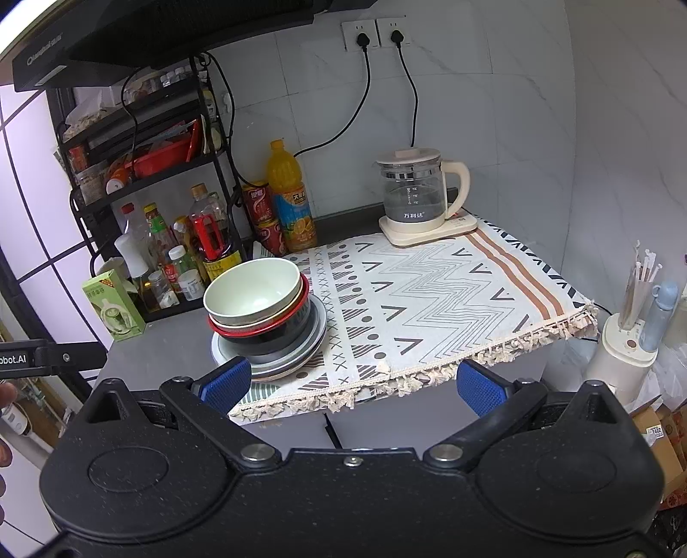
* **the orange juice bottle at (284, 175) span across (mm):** 78
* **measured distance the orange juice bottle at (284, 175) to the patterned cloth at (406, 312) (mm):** 399
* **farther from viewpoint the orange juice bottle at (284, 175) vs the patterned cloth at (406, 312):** orange juice bottle
